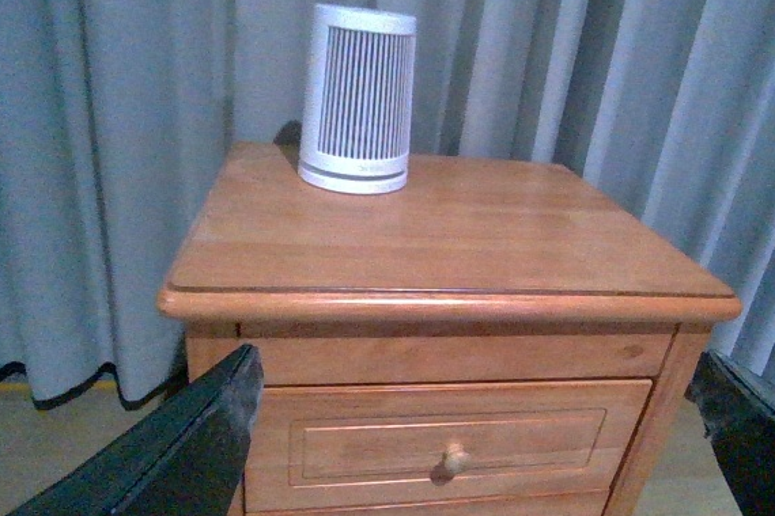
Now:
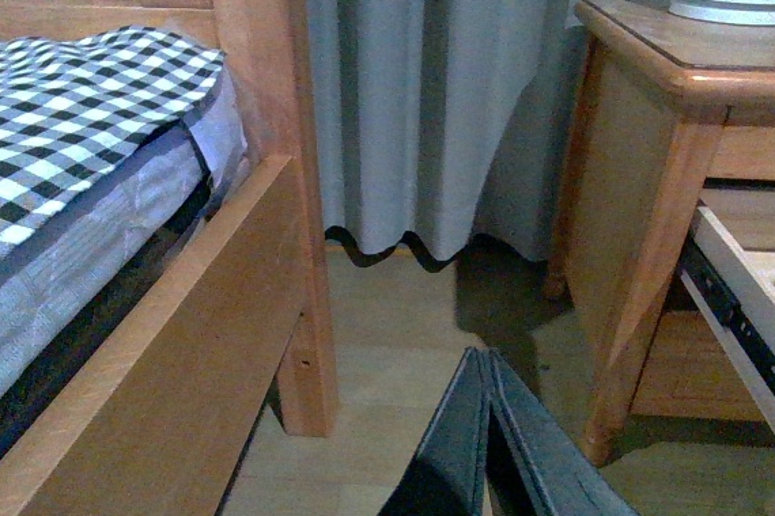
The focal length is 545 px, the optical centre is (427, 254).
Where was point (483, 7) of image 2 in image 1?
hidden
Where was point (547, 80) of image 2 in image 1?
hidden
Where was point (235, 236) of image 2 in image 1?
out of view
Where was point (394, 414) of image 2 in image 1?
out of view
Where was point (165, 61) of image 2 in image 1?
out of view
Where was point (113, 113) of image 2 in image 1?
out of view
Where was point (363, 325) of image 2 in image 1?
hidden
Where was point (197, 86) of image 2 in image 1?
out of view
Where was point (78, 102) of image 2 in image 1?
out of view
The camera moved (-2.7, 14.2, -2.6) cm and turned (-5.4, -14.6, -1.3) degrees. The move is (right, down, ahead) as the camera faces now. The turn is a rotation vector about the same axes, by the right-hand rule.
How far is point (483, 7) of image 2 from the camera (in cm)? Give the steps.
Match in image 1: hidden, so can't triangulate
Estimated depth ≈ 77.8 cm
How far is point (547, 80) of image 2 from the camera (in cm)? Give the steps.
Match in image 1: hidden, so can't triangulate
Estimated depth ≈ 84.5 cm
